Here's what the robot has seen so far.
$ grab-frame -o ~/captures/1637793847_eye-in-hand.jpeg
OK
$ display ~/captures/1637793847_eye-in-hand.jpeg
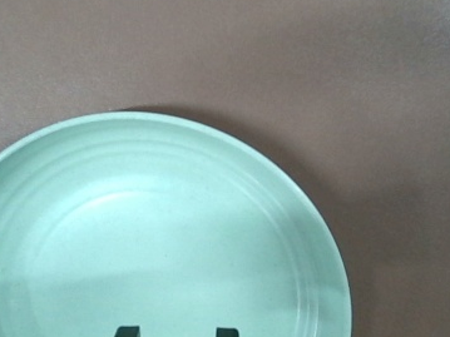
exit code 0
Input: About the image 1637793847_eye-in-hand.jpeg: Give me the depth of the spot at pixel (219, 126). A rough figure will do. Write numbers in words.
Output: twenty-four centimetres
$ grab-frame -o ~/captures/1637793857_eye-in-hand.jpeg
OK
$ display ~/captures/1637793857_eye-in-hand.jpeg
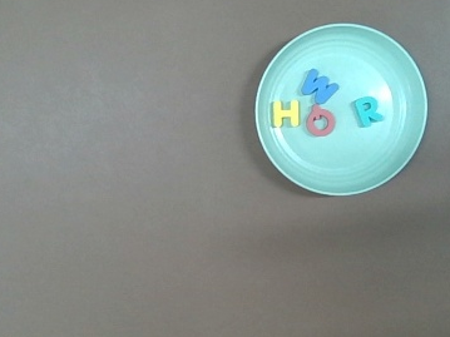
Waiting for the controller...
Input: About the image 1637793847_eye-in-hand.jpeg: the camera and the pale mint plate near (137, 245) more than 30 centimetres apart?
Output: no
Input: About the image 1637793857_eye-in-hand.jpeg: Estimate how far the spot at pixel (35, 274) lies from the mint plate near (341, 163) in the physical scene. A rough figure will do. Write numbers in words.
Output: forty-one centimetres
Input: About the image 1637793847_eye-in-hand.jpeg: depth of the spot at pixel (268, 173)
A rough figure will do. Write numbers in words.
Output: twenty-one centimetres
